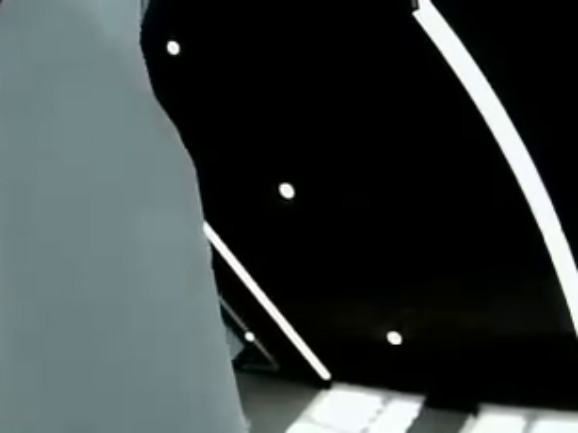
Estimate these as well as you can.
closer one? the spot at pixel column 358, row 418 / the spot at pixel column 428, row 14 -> the spot at pixel column 428, row 14
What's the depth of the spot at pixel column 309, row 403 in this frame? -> 4.7 m
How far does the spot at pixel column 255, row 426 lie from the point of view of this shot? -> 5.0 m
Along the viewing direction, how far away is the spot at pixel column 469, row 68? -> 1.5 m
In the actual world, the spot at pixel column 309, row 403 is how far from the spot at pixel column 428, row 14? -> 4.6 m
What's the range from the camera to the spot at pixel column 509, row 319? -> 2.6 m
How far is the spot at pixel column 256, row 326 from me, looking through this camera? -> 5.5 m
